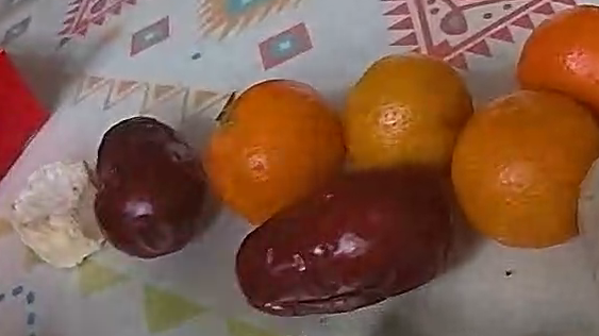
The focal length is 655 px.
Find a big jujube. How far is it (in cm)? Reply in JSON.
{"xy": [347, 241], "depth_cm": 12.9}
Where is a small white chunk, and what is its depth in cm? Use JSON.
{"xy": [59, 212], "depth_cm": 16.7}
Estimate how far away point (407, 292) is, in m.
0.15
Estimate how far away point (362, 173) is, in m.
0.14
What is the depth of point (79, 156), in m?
0.21
